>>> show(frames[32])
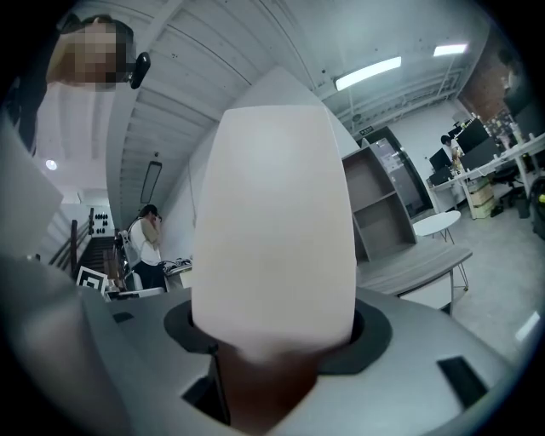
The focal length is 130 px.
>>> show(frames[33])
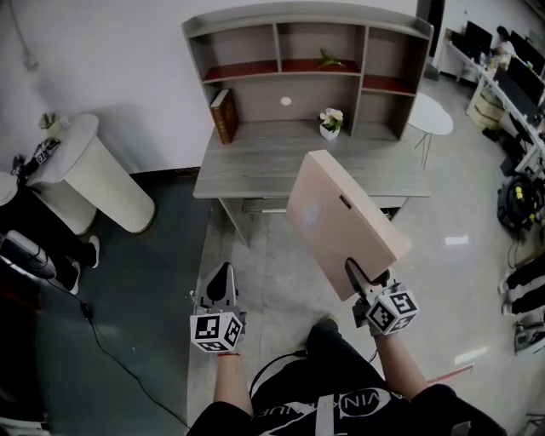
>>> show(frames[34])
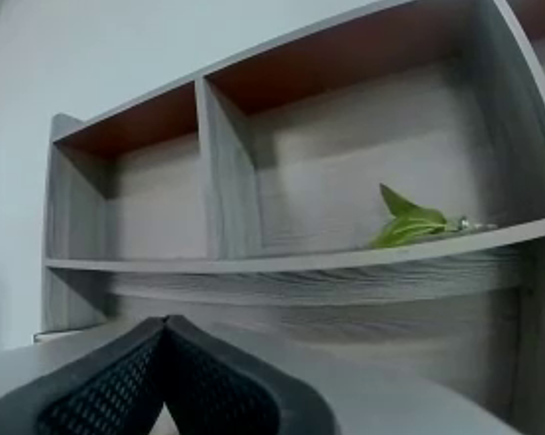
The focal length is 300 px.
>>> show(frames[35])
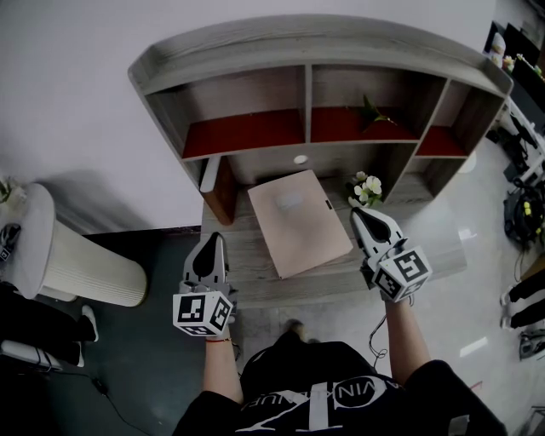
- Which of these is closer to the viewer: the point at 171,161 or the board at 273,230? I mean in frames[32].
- The board at 273,230
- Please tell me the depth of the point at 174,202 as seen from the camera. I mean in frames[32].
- Approx. 218 cm
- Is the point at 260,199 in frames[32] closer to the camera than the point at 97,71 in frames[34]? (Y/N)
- Y
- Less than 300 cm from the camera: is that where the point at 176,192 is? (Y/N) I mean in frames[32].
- Y
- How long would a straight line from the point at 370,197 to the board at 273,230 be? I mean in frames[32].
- Approx. 81 cm
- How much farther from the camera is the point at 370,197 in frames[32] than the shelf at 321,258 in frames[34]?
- 38 cm
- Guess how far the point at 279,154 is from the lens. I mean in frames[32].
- Approx. 7 cm
